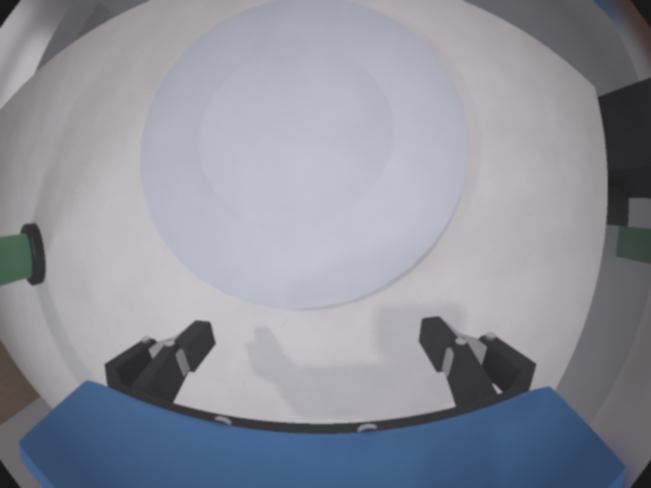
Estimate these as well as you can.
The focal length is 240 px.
The spot at x=251, y=57: nearer than 50 cm to the end effector's fingertips? Write 1 for yes and 0 for no. -> 1
Tool tip moves 7 cm along its heading. Still short of the spot at x=446, y=247 afterwards? Write 1 for yes and 0 for no. -> 0
How far ahead of your fingertips is the spot at x=576, y=210, counting only the way the gripper faces (centimeters)? -> 5.4 cm
Align with the spot at x=446, y=247: left or right? -> right
How much do the fingers need to go left or right to get in line with the spot at x=576, y=210 (centimeters)? -> right by 25.0 cm
